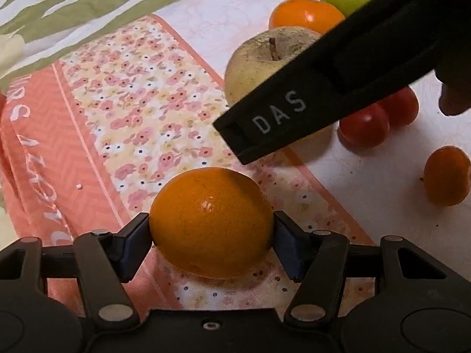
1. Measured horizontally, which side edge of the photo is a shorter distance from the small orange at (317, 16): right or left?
Right
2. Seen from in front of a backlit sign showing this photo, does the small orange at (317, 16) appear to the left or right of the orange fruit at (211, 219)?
Right
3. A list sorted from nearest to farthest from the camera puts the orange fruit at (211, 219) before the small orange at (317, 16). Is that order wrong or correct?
Correct
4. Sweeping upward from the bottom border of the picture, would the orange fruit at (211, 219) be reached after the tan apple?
No
